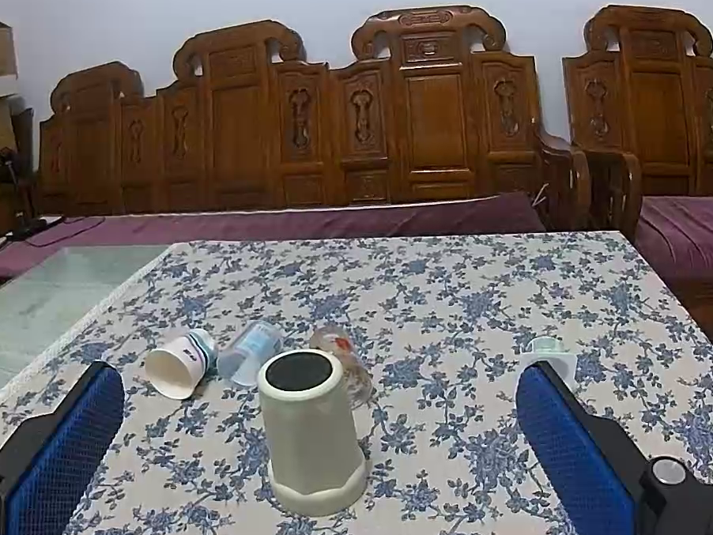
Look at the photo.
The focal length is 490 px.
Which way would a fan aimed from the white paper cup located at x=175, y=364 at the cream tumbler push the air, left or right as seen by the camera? right
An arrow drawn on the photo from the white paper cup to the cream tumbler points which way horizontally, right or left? right
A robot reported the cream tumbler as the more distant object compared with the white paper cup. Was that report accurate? no
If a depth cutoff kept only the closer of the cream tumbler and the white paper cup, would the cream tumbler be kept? yes
